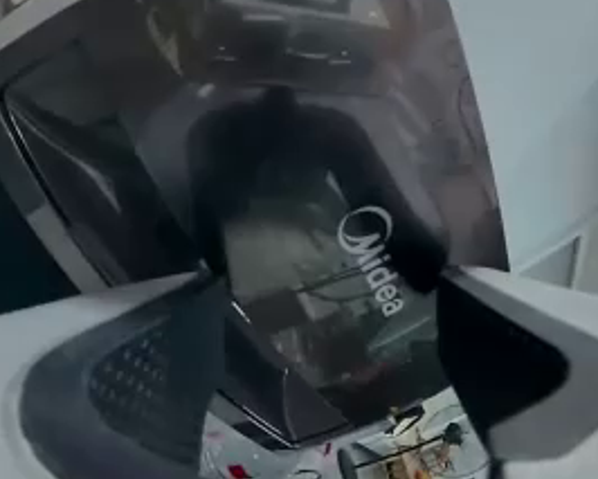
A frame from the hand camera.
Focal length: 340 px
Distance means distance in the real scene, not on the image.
[INFO] range the spot at (549, 147) to the spot at (513, 28): 707 mm
[INFO] range the spot at (556, 73) to the spot at (524, 70): 202 mm
[INFO] range the spot at (542, 39) to the spot at (536, 64): 112 mm
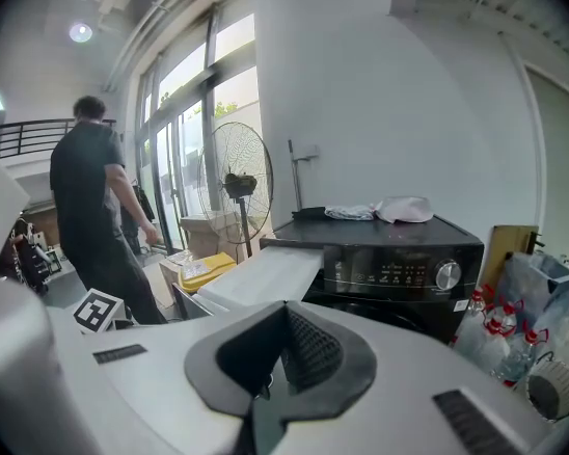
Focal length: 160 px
[INFO] range the spot at (335, 107) to the spot at (288, 253): 1058 mm
[INFO] range the spot at (364, 259) to the spot at (245, 195): 926 mm
[INFO] range the spot at (261, 256) to the spot at (400, 320): 400 mm
